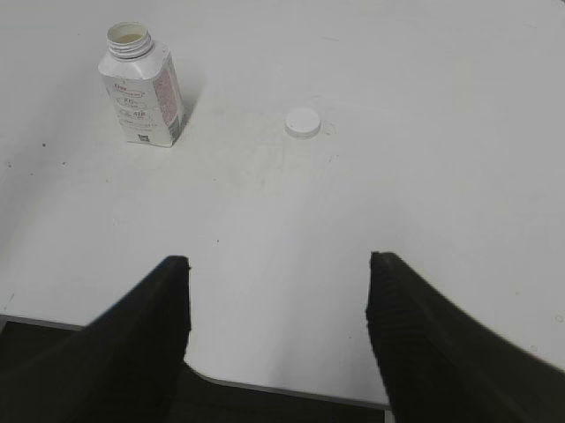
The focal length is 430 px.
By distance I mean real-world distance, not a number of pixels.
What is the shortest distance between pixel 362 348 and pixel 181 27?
47.8 cm

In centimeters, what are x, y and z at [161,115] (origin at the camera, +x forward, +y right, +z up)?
(43.1, -12.2, 8.0)

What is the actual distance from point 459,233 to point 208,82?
33.1 centimetres

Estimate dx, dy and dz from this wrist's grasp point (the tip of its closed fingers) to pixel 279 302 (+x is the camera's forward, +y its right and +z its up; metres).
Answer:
(0.237, -0.003, -0.063)

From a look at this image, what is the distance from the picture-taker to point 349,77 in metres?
0.527

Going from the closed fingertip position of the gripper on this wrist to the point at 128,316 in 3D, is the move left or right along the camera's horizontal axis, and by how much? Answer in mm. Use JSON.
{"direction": "left", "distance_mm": 29}

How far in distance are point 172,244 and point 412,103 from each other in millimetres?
309

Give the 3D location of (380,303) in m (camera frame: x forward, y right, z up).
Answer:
(0.109, 0.024, -0.027)

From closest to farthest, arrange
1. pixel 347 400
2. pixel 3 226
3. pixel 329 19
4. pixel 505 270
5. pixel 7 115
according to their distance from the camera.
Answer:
pixel 347 400 < pixel 505 270 < pixel 3 226 < pixel 7 115 < pixel 329 19

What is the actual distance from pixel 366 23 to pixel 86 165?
40.3 centimetres

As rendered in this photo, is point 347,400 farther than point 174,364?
Yes

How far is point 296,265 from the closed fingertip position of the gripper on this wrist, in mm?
259

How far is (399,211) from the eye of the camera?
1.345 ft

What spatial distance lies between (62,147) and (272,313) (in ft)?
0.962

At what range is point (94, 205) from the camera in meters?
0.419

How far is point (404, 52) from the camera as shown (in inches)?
21.81

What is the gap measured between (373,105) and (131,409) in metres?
0.462

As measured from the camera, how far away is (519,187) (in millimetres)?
424

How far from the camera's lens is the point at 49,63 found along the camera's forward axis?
550 millimetres

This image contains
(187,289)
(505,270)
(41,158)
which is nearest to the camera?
(187,289)

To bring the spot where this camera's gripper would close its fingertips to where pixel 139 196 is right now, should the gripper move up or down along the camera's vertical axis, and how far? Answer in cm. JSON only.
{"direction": "up", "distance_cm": 2.4}

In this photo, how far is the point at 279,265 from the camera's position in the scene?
378mm

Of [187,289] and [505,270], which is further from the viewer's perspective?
[505,270]

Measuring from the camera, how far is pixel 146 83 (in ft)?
1.305

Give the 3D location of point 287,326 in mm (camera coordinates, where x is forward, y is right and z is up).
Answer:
(346, 2, -105)

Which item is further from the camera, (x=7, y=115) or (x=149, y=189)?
(x=7, y=115)

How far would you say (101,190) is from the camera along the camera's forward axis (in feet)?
1.410
